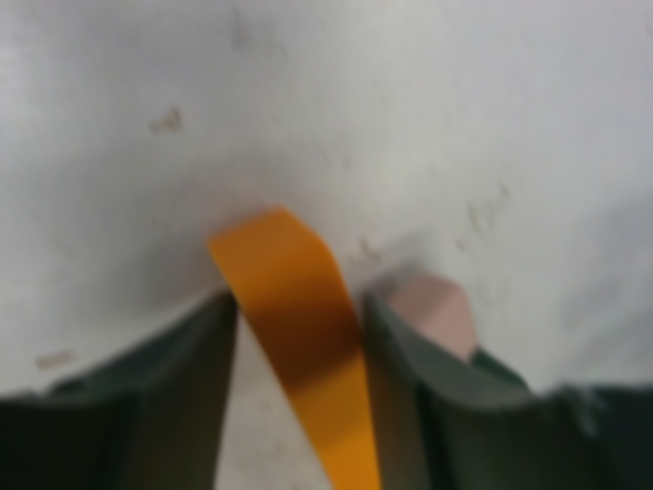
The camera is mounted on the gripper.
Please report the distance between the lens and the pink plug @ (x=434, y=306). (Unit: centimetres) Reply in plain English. The camera depth at the pink plug @ (x=434, y=306) is 17.2 cm.
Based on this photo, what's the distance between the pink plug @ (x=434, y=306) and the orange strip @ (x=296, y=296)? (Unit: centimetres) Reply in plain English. Measured point to point, the pink plug @ (x=434, y=306) and the orange strip @ (x=296, y=296) are 6.7 cm apart.
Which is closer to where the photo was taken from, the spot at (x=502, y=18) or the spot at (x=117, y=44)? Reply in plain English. Looking at the spot at (x=502, y=18) and the spot at (x=117, y=44), the camera sits closer to the spot at (x=117, y=44).
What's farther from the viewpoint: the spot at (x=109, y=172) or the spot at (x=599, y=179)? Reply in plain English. For the spot at (x=109, y=172) versus the spot at (x=599, y=179), the deeper object is the spot at (x=599, y=179).
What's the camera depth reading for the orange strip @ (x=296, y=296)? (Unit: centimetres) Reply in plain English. The depth of the orange strip @ (x=296, y=296) is 12.9 cm.
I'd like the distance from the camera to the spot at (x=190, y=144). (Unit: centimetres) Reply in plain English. The picture puts the spot at (x=190, y=144) at a depth of 14.7 cm.
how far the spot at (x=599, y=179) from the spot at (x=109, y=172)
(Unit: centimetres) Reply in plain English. The segment joining the spot at (x=599, y=179) and the spot at (x=109, y=172) has a length of 24.8 cm.
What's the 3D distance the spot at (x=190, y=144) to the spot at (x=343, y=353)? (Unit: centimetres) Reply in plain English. The vector from the spot at (x=190, y=144) to the spot at (x=343, y=353) has a length of 8.6 cm.
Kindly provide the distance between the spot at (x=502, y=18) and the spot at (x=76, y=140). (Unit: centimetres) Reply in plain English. The straight-line distance between the spot at (x=502, y=18) and the spot at (x=76, y=140) is 17.0 cm.
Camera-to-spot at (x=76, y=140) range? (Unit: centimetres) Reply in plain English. The spot at (x=76, y=140) appears at a camera distance of 13.1 cm.
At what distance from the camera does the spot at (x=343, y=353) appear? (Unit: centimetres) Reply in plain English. Along the camera's viewing axis, the spot at (x=343, y=353) is 14.2 cm out.
